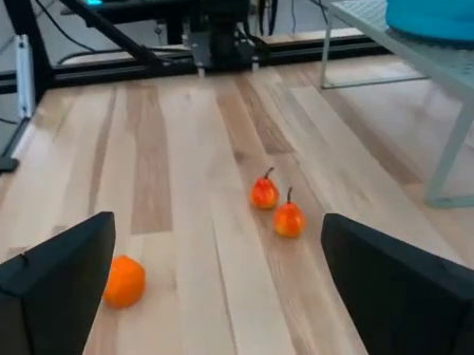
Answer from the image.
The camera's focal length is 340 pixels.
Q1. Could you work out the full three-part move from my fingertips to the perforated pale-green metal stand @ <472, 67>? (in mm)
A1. right 256, up 34, forward 240

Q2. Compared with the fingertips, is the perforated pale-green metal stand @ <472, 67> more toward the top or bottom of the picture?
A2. top

